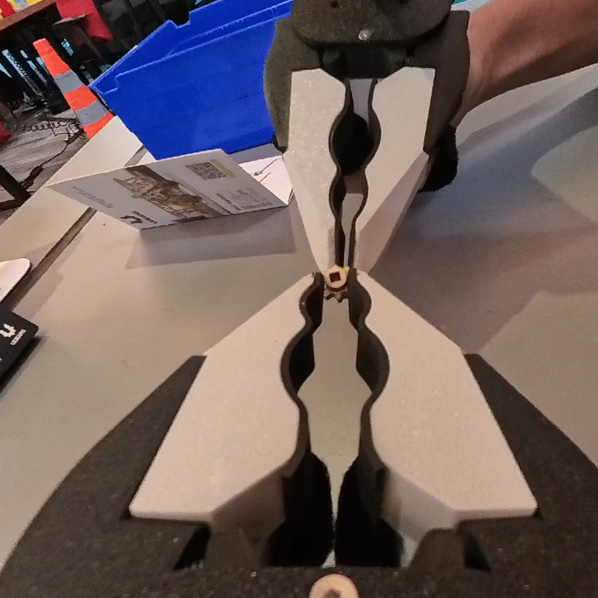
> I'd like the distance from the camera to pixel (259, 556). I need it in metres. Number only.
0.056
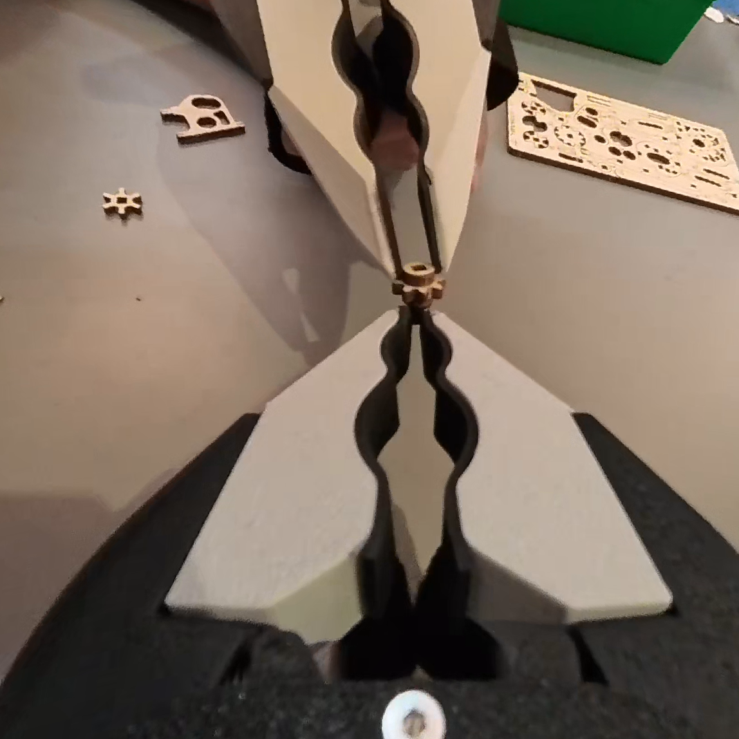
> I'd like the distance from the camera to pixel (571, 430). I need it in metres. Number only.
0.088
